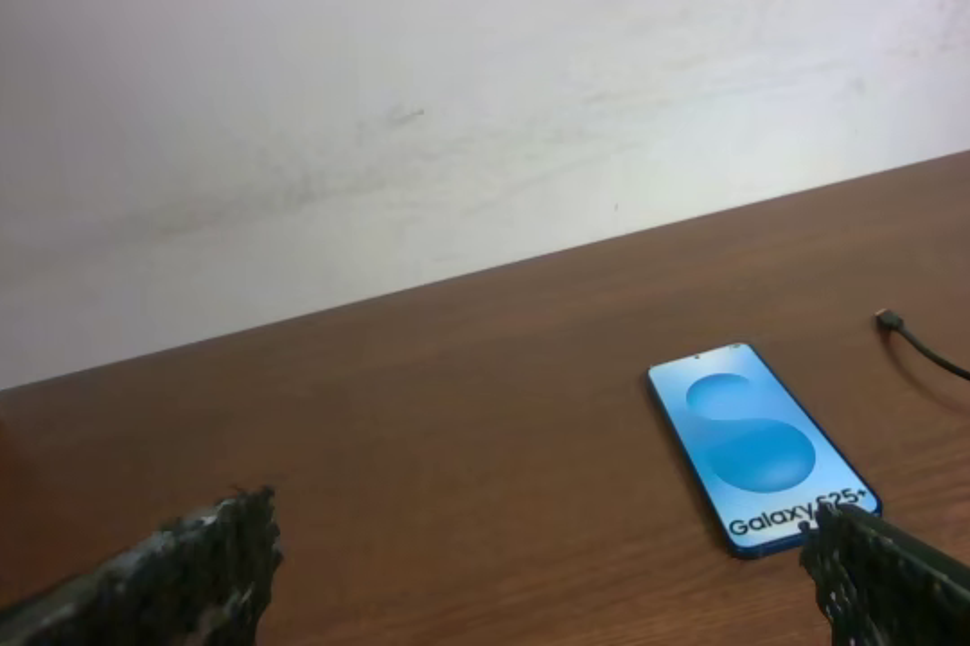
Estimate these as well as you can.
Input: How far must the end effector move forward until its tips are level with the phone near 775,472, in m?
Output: around 0.169 metres
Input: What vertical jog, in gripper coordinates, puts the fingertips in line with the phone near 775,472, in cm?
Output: down: 13.2 centimetres
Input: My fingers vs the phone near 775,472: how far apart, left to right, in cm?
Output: right: 11.7 centimetres
